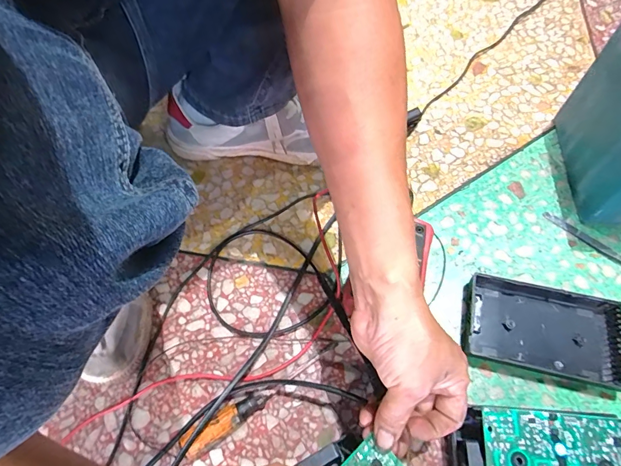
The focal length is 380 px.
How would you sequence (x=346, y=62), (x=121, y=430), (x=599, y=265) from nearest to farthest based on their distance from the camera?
(x=346, y=62)
(x=121, y=430)
(x=599, y=265)

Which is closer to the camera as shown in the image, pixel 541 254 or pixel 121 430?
pixel 121 430

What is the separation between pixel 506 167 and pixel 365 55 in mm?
345

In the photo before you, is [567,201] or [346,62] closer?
[346,62]

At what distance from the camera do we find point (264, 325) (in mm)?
416

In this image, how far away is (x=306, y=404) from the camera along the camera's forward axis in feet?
1.236

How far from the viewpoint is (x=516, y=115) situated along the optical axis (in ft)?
1.806

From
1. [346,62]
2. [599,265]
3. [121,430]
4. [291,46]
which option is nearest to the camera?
[346,62]

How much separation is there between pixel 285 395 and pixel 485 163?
387mm

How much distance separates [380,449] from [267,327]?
167 millimetres

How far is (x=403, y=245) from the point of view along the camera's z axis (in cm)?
27.2

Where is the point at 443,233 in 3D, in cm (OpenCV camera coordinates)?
(16.1, 0.1, 46.2)

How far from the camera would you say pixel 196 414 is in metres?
0.376

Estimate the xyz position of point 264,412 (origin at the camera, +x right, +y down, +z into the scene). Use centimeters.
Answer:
(-4.5, 17.7, 37.5)

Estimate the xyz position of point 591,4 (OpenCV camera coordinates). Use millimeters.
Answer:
(486, -395, 661)

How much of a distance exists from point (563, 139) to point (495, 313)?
0.274 metres

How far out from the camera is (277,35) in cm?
36.9

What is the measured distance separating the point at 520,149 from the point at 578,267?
0.176 meters

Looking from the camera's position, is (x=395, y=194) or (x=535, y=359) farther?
(x=535, y=359)

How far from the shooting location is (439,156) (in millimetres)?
519

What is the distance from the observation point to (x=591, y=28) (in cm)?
63.3

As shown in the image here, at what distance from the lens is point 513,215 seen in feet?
1.558

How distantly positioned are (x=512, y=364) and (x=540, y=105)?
1.267 feet
